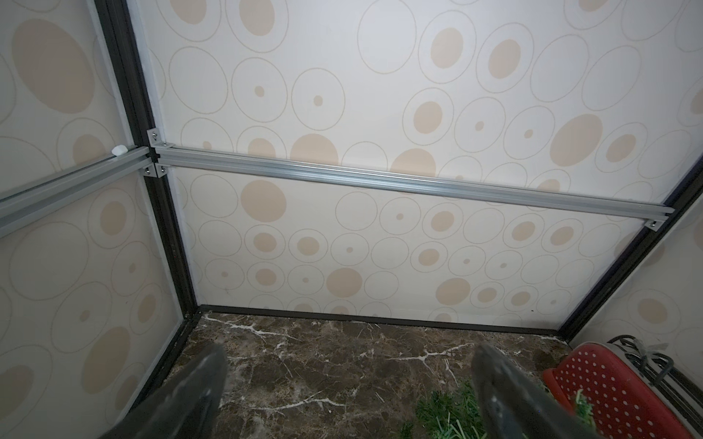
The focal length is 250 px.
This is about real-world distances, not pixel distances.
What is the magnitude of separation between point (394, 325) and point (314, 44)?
69.8cm

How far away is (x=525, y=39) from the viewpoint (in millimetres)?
440

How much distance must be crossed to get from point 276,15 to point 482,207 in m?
0.577

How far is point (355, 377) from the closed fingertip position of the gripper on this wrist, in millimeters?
587

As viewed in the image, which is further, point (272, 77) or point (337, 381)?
point (337, 381)

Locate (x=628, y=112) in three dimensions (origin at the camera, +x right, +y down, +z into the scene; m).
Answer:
(0.577, -0.208, 0.506)

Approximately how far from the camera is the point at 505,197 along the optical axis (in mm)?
566

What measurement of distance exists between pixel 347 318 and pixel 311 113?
547mm

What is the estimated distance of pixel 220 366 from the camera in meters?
0.091

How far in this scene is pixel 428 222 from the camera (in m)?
0.629

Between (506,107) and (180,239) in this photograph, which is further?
(180,239)

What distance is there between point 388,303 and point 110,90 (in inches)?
30.60

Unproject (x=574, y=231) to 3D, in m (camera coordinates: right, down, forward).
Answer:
(0.601, 0.031, 0.653)

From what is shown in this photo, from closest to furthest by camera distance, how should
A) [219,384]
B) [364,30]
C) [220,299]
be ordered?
[219,384], [364,30], [220,299]

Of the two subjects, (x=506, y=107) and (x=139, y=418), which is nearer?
(x=139, y=418)

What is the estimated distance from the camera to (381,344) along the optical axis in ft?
2.217

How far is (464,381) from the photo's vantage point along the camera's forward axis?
2.047 feet

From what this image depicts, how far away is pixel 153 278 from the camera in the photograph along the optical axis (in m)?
0.573

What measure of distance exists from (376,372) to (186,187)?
61.2 cm

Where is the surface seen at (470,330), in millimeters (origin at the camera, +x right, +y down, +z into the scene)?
(379, 324, 767)

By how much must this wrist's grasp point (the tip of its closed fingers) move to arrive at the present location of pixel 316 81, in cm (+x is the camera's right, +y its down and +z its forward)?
(-6.0, -29.5, 36.8)

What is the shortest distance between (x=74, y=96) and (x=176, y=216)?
278mm

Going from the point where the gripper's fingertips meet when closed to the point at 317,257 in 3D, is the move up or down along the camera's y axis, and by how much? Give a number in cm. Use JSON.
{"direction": "down", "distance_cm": 4.8}

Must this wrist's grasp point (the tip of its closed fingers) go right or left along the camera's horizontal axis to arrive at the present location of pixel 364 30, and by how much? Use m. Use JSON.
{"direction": "right", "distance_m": 0.027}

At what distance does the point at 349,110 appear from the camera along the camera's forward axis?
0.489 metres

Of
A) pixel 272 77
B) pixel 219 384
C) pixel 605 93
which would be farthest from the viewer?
pixel 605 93

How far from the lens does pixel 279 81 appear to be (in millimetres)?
461
